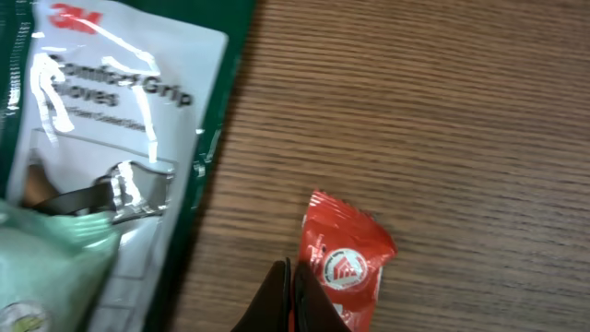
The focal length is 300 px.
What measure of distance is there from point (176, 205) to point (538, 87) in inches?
5.49

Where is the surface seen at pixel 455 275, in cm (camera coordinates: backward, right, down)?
(-10.8, 6.0, 4.0)

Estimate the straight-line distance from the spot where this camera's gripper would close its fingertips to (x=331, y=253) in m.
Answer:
0.014

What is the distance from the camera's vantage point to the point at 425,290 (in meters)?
0.108

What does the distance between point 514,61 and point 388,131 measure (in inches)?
2.21

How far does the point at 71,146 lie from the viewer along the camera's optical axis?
3.88 inches

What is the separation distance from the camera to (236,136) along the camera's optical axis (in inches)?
4.35

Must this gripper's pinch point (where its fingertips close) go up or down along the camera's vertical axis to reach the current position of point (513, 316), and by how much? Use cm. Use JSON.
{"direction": "down", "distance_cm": 2.0}

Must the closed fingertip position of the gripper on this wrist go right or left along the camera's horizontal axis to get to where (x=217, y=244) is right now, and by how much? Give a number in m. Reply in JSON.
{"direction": "left", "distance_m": 0.027}

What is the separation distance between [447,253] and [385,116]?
0.055 metres

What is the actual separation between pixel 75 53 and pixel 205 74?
4.3 centimetres

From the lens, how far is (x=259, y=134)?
0.363ft

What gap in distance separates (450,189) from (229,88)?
89 millimetres

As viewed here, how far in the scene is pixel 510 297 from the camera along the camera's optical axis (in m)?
0.108

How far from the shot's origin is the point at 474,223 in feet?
0.358

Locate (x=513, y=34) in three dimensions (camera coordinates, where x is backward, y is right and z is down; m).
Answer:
(-0.113, 0.085, -0.050)

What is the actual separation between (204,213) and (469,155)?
100mm

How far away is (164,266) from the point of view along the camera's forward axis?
3.86 inches

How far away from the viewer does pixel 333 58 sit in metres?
0.112

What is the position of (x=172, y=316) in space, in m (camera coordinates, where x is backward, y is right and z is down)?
(-0.107, -0.043, 0.054)

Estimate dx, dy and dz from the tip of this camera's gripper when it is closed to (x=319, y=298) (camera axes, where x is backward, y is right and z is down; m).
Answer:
(0.027, 0.006, -0.005)

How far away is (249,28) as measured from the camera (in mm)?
112
